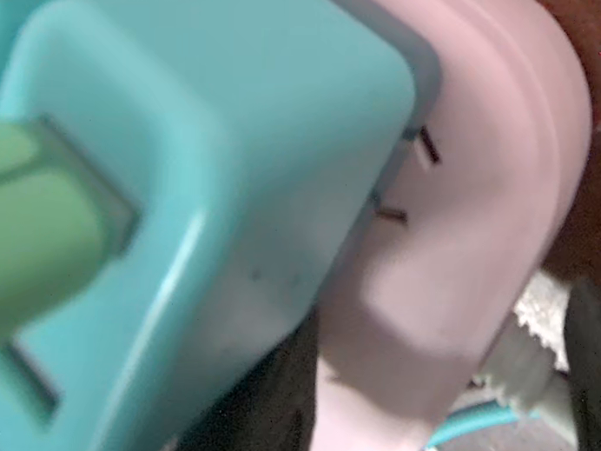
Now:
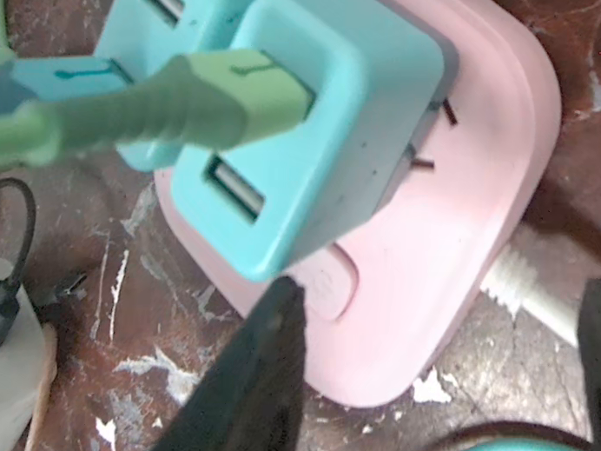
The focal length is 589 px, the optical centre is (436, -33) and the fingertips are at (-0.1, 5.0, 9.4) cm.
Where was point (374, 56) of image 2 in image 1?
[256, 125]
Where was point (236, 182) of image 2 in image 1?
[24, 354]
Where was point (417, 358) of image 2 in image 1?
out of view
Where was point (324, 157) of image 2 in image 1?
[162, 322]
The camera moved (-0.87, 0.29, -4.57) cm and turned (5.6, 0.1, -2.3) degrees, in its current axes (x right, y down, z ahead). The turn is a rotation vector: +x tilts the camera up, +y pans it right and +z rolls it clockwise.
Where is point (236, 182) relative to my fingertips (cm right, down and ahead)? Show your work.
In image 1: (24, 354)
Lens distortion: small
Without the rotation = (24, 354) rotated by (-5.6, -0.1, 2.3) degrees = (-25, 424)
Disparity in x = -25 - 236 = -261 px
Pixels from centre = -25 - 436 = -461 px
Depth = (focal length * move right - pixels from centre * move ahead) / disparity = (589 * (-0.87) - (-461) * (-4.57)) / (-261) = (-512.43 - 2106.77) / (-261) = -2619.2 / (-261) = 10.0 cm
Right of the camera: about -3.4 cm
Down from the camera: about 3.4 cm
From the fingertips = (right, down, depth) - fingertips = (-3.4, 3.4, 10.0) - (-0.1, 5.0, 9.4) = (-3.3, -1.6, 0.6) cm
Between the fingers? maybe
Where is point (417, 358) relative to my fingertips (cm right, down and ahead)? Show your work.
In image 1: out of view, so can't triangulate
Estimated depth: about 13.3 cm
Right of the camera: about -0.4 cm
Down from the camera: about 8.3 cm
From the fingertips = (right, down, depth) - fingertips = (-0.4, 8.3, 13.3) - (-0.1, 5.0, 9.4) = (-0.3, 3.3, 3.9) cm
Between the fingers? no
